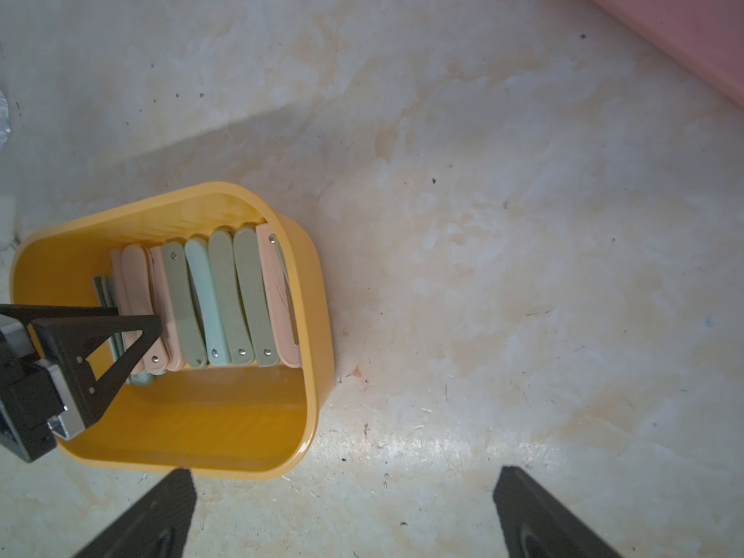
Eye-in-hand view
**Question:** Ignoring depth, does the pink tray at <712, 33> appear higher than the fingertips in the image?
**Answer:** Yes.

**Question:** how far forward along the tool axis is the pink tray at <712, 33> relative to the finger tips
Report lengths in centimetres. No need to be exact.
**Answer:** Looks like 11 cm.

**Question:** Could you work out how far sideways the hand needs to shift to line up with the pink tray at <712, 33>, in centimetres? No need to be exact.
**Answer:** For the pink tray at <712, 33>: 16 cm right.

